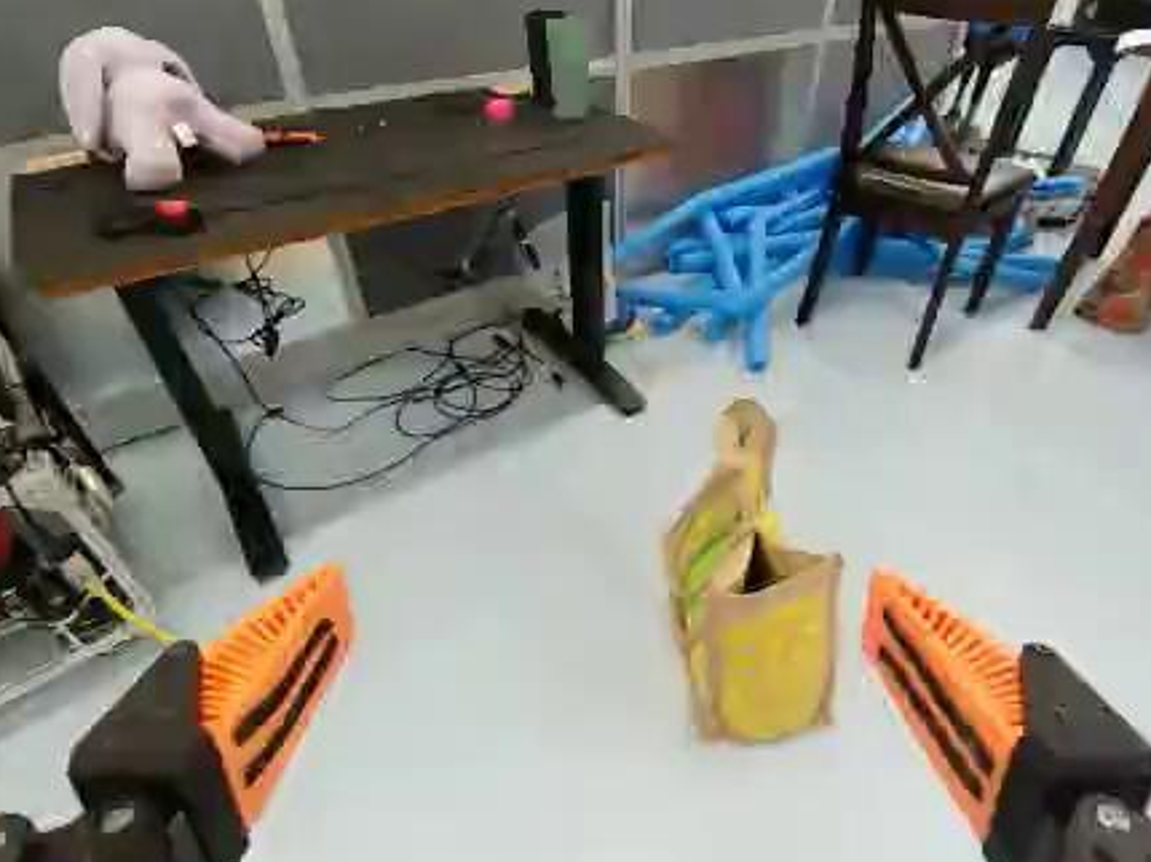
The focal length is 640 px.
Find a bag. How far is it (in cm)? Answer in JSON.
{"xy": [753, 598], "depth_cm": 84.8}
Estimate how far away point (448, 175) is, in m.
1.083
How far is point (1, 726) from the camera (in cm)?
99.9
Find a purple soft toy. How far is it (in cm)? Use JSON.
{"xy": [135, 103], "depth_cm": 100.4}
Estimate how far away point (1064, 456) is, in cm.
151.3
